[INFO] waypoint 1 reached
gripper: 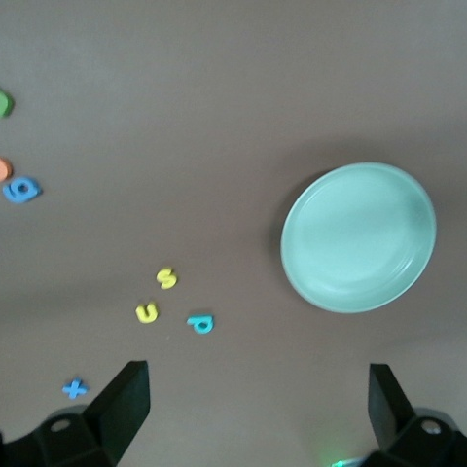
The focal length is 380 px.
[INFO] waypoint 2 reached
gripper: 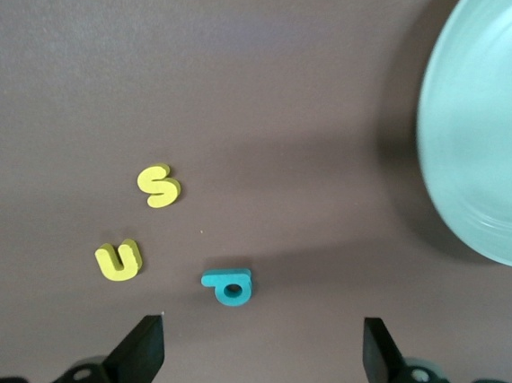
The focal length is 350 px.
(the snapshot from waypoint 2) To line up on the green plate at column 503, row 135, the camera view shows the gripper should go up.
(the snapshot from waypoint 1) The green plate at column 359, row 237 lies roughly 34.9 cm from the fingertips.
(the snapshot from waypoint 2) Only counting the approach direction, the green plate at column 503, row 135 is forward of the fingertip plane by 5.9 cm.
